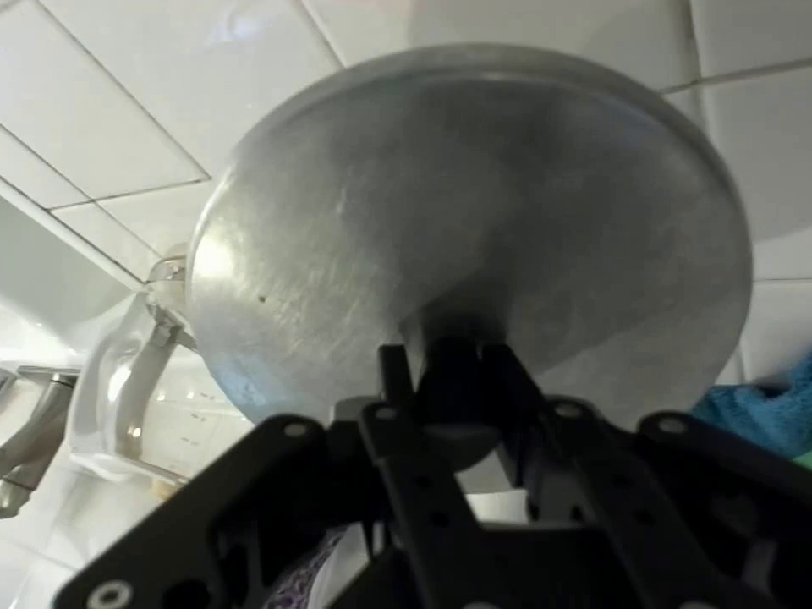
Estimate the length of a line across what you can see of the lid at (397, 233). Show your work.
Actual size ≈ 13.5 cm
Endpoints: (195, 231), (749, 237)
Apparent size = √((749 - 195)² + (237 - 231)²) = 554 px
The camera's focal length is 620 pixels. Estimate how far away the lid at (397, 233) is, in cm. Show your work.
Depth = focal length · actual size / apparent size = 620 · 13.5 / 554 = 15.1 cm
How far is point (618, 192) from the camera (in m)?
0.136
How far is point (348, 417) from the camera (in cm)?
13.9
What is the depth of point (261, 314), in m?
0.181
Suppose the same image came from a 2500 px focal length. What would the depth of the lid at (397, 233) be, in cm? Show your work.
Depth = focal length · actual size / apparent size = 2500 · 13.5 / 554 = 60.9 cm
